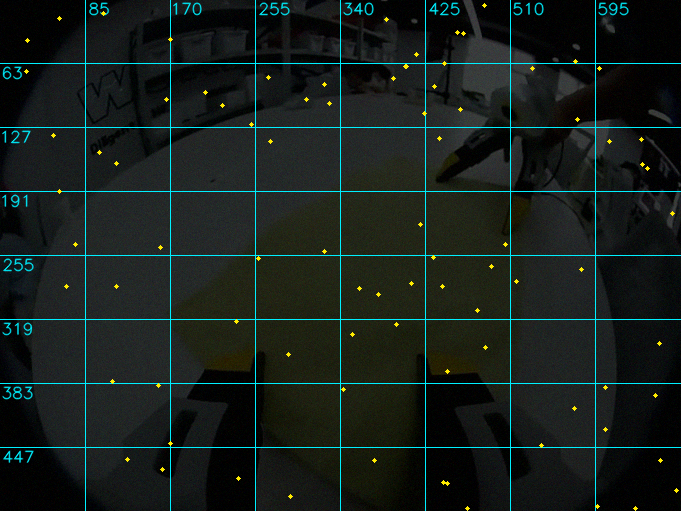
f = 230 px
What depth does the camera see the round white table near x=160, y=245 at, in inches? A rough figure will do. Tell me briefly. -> It's roughly 8 inches from the lens.
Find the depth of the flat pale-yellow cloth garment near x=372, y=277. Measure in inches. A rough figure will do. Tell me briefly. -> The camera is 6 inches from the flat pale-yellow cloth garment near x=372, y=277.
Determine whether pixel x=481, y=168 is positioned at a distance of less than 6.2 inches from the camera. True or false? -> false
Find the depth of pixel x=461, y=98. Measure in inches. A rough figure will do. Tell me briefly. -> It's about 95 inches away.
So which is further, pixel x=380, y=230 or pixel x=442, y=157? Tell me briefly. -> I think pixel x=442, y=157.
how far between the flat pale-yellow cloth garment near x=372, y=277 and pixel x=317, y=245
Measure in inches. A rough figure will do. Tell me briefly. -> Estimated: 2 inches.
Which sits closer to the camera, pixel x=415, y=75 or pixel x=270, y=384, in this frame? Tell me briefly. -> I'd say pixel x=270, y=384.
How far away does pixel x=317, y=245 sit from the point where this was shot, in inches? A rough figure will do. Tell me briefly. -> The camera is 7 inches from pixel x=317, y=245.
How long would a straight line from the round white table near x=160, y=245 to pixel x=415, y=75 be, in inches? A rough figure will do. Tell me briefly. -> 203 inches or so.
